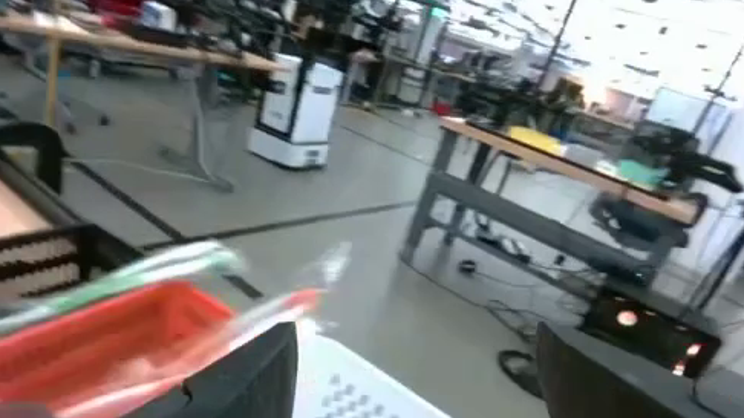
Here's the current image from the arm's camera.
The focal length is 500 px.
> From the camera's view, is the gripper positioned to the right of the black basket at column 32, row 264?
yes
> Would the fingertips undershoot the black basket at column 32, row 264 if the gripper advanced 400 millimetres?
no
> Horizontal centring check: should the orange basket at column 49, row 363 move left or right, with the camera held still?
right
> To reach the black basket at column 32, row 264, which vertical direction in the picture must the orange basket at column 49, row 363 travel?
up
